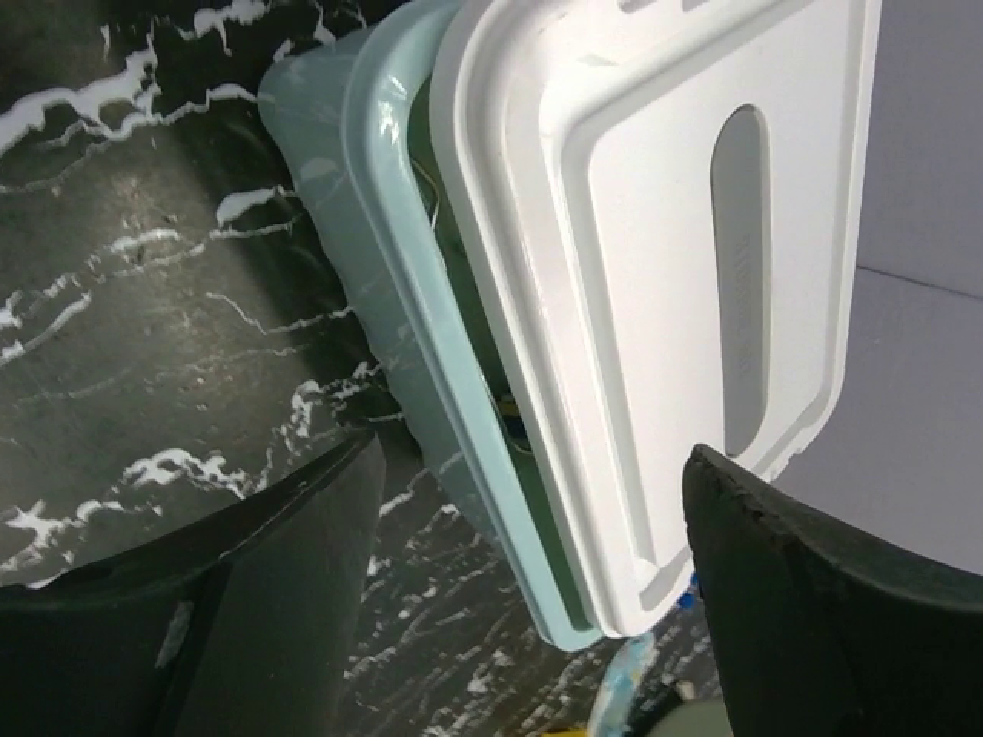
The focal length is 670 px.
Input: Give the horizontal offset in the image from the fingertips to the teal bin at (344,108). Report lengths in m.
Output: 0.044 m to the left, roughly.
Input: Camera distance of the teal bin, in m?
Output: 0.159 m, roughly.
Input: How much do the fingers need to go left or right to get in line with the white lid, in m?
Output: 0.033 m to the right to line up with the white lid.
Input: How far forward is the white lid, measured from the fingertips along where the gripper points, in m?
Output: 0.091 m.
